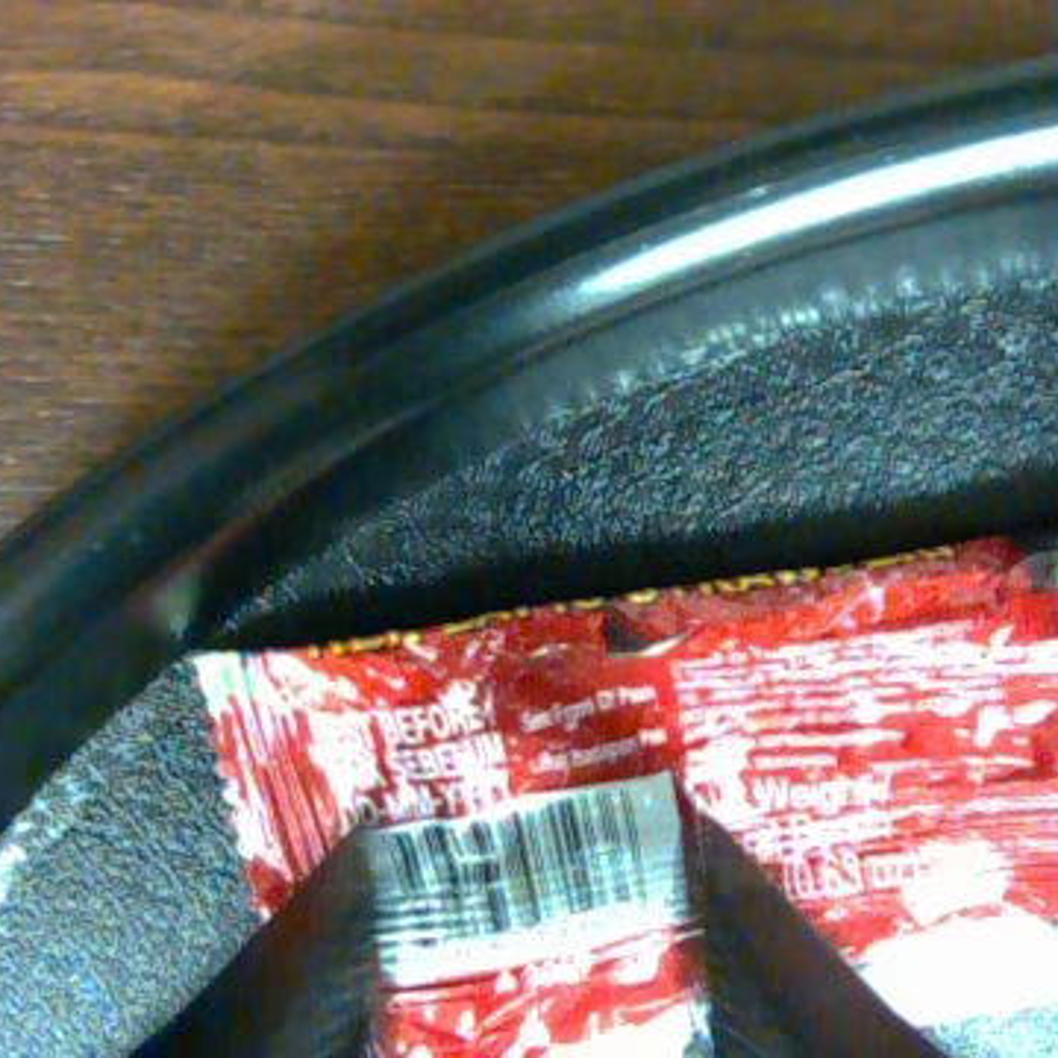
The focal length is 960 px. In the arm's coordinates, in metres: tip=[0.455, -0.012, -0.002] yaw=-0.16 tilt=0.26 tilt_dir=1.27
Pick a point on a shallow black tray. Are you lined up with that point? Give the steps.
Shallow black tray: pixel (1018, 304)
Going straight down, the gripper lands at: (536, 868)
Offset right in the image ≈ 0.044 m
Offset up in the image ≈ 0.056 m
Image right, in the arm's axes = (cos(yaw), sin(yaw)) = (cos(-0.16), sin(-0.16)) = (0.987, -0.159)
Image up, in the arm's axes = (-sin(yaw), cos(yaw)) = (0.159, 0.987)
Move = offset right × image right + offset up × image up = 0.044 × (0.987, -0.159) + 0.056 × (0.159, 0.987) = (0.052, 0.048) m
Target = tip + move = (0.455, -0.012) + (0.052, 0.048) = (0.507, 0.036) m
Length of the move = √(0.052² + 0.048²) = 0.071 m
Lined up (within 0.02 m)? 0.071 ≥ 0.02, so no
